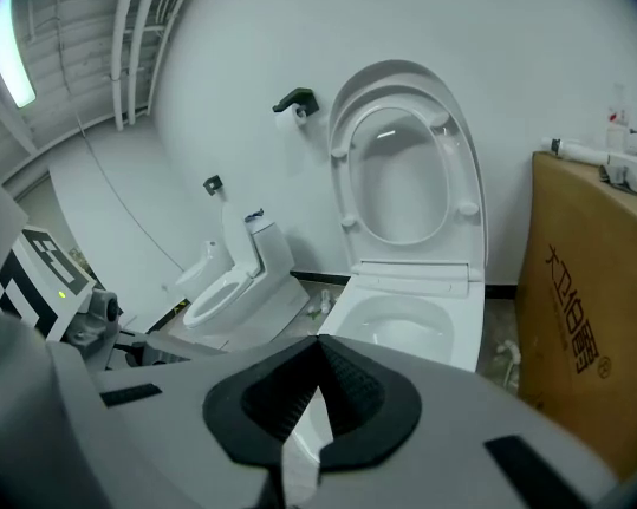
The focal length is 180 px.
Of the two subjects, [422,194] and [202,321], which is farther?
[202,321]

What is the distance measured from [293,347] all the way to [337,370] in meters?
0.026

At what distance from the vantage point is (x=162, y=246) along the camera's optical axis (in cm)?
186.8

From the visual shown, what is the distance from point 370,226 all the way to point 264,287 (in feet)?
2.373

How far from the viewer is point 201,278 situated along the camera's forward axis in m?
1.557

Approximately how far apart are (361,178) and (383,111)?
0.192 m

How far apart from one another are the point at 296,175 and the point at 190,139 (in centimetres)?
129.8

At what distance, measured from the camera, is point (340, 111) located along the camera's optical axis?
40.2cm

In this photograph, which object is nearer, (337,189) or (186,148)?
(337,189)

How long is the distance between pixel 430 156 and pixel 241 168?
1.198m

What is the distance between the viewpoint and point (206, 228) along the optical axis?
2250mm

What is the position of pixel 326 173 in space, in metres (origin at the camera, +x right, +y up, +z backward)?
(0.040, 0.396, -0.816)

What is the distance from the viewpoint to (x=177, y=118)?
3.971 ft

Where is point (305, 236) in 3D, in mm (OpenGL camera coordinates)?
(-87, 119, -1186)

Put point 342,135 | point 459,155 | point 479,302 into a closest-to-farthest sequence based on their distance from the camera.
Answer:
point 459,155 < point 479,302 < point 342,135

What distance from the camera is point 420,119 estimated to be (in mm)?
278

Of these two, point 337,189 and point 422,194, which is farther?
point 337,189

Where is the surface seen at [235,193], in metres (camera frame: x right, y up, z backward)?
(-0.687, 0.506, -1.353)

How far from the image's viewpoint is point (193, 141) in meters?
1.272

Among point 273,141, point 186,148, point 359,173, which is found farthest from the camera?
point 186,148

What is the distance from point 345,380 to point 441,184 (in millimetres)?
456

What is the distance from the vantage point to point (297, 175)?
36.29 inches

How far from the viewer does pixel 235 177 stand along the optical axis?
1.240m
